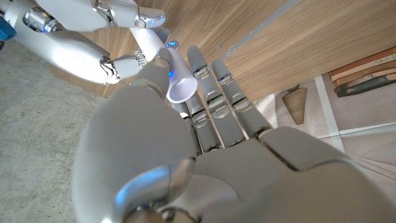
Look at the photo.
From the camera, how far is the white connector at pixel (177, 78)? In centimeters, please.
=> The white connector at pixel (177, 78) sits about 12.8 centimeters away.
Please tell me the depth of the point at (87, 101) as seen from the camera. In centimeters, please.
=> I'd say 70.2 centimeters.
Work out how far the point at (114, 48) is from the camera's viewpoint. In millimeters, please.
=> It's about 457 millimeters away.
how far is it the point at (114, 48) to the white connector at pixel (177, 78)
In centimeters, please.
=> Approximately 44.8 centimeters.
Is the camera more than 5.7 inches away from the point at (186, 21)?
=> Yep.
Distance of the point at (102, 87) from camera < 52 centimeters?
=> Nope.
